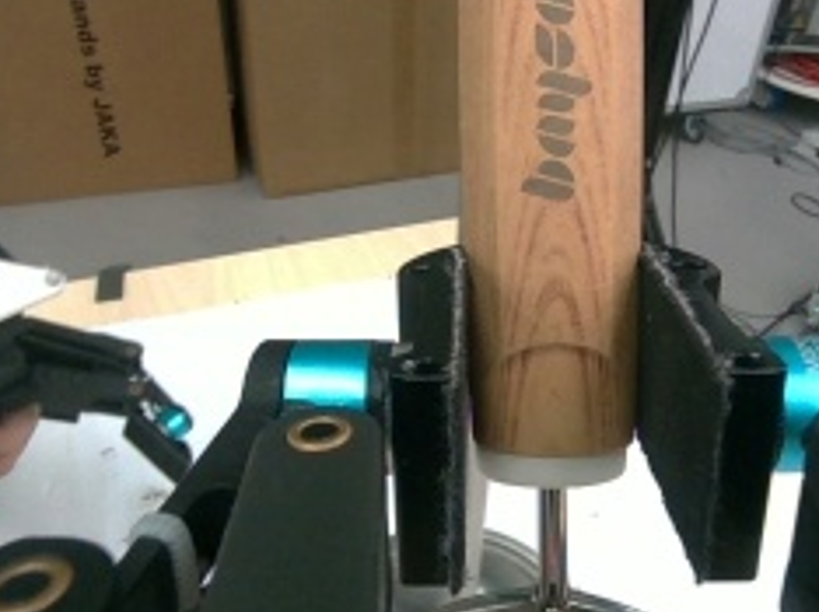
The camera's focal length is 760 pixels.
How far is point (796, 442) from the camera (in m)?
0.077
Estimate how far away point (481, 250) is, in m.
0.101
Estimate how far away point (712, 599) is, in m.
0.421
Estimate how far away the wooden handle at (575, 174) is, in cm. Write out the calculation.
True span ≈ 2.3 cm
Endpoints: (463, 174), (638, 174)
Span in the image = 638 − 463 = 175 px
Depth = focal length × true span ÷ span in the image = 760 × 2.3 ÷ 175 = 10.0 cm
